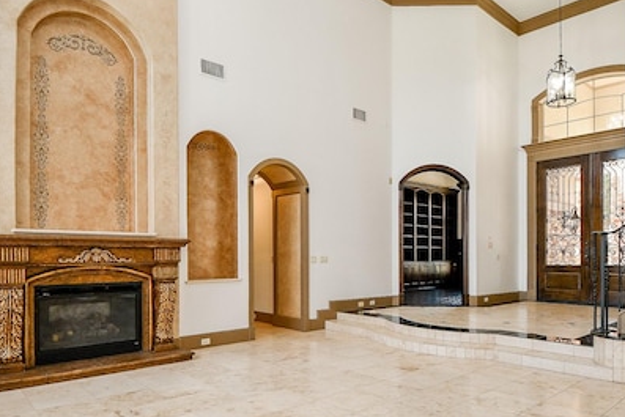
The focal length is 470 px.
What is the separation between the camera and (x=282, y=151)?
7263 mm

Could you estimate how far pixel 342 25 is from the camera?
8.37 metres

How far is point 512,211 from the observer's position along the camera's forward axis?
9572 millimetres

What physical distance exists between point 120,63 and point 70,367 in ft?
11.9

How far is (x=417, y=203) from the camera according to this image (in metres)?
9.95

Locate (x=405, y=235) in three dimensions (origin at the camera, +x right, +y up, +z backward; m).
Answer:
(1.92, -0.57, -9.52)

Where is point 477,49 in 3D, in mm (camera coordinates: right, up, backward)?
(3121, 2946, -8961)

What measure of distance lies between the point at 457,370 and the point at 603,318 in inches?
61.9

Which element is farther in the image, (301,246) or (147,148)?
(301,246)

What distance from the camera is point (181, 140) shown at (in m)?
6.24

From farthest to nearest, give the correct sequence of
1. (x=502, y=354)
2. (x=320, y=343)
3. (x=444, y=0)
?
1. (x=444, y=0)
2. (x=320, y=343)
3. (x=502, y=354)

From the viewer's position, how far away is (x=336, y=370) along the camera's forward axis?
16.2ft

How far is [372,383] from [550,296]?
6329mm

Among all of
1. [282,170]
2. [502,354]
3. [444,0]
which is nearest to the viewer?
[502,354]

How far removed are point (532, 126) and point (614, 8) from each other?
242 cm

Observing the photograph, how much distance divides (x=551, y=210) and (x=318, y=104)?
5.24 m

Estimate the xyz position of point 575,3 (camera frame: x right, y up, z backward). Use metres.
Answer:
(5.15, 3.96, -9.32)

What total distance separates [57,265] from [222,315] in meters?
2.17

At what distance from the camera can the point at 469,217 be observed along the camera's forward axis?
8702 millimetres

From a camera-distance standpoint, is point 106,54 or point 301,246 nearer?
point 106,54

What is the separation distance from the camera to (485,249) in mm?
8806

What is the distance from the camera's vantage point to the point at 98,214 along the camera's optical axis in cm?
575
